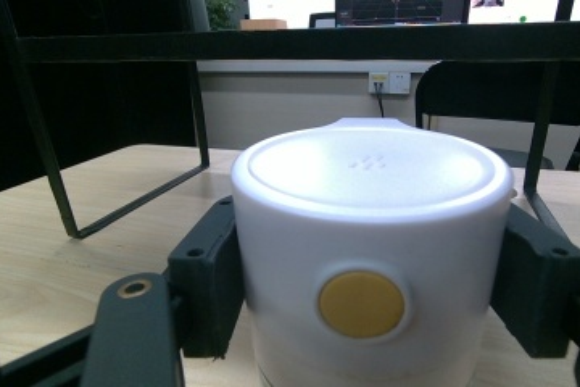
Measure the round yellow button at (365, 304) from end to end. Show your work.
Actual size: about 1.6 cm
Opposite edges: (318, 304), (403, 304)
Size in pixels = 403 - 318 = 85 px
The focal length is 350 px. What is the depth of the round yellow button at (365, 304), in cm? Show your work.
Depth = focal length * actual size / size in pixels = 350 * 1.6 / 85 = 6.6 cm
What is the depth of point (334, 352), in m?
0.072
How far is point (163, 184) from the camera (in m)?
0.431
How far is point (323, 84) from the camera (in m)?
1.427
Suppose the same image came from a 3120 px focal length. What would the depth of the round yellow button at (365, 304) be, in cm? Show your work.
Depth = focal length * actual size / size in pixels = 3120 * 1.6 / 85 = 58.7 cm
